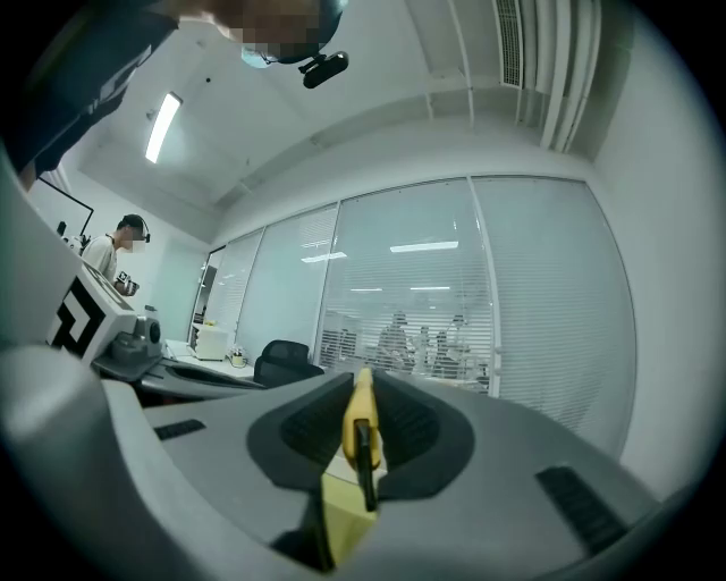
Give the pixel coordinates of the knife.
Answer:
[361,414]

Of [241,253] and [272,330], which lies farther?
[241,253]

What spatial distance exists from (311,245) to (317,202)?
516 millimetres

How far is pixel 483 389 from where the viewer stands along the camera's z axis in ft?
2.209

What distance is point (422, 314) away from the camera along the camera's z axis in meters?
0.912

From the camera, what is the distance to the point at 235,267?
1947mm

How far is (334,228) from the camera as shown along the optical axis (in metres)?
1.374

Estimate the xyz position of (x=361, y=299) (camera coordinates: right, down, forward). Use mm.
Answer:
(-16, 68, 1092)

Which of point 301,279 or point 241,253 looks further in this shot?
point 241,253

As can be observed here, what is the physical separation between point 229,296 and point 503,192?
2844 mm

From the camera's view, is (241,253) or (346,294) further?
(241,253)

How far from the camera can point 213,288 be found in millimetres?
2093

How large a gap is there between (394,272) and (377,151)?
1.392 meters

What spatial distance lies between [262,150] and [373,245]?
226.4 cm

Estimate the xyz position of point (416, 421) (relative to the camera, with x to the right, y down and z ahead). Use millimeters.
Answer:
(22, 56, 60)

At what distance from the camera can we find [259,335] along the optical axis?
1.370 metres

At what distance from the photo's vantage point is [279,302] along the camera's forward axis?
137.7 centimetres

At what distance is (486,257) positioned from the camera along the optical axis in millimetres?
841
